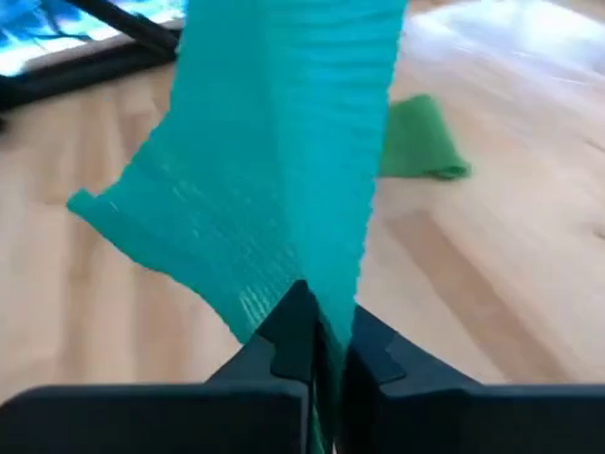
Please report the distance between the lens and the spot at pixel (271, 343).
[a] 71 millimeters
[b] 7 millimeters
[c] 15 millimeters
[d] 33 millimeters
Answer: a
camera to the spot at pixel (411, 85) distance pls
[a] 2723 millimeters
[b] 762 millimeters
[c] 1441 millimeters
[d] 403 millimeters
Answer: d
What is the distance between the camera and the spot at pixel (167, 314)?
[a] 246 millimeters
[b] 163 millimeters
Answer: a
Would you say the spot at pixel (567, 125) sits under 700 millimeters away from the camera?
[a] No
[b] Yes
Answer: b
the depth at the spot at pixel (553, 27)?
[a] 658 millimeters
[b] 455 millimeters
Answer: b
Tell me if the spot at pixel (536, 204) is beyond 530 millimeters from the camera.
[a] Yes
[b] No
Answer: b
